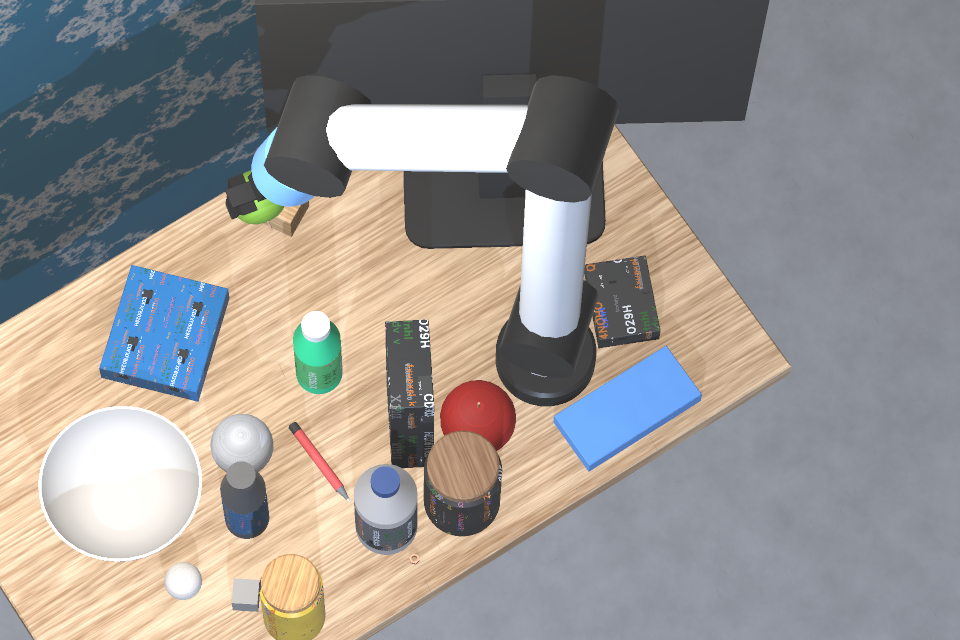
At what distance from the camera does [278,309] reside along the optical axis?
3971 mm

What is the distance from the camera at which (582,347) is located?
3.924m

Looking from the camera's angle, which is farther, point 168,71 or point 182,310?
point 168,71

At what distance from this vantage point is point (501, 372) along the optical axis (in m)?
3.918

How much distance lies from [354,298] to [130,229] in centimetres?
80.7

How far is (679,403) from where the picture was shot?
154.17 inches

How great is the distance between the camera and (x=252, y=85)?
14.945ft

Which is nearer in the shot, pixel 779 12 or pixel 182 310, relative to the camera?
pixel 182 310

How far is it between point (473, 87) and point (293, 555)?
0.519 m

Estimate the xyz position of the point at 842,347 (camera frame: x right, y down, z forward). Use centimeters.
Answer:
(48.8, 3.7, 492.2)

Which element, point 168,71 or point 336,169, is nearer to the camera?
point 336,169

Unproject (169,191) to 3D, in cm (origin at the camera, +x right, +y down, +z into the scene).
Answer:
(-39.8, -16.5, 468.5)

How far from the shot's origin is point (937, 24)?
16.714ft

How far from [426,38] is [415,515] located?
506 mm

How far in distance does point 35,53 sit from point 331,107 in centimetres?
72.5

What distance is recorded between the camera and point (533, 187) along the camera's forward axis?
134.11 inches

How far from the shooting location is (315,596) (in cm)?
372.5
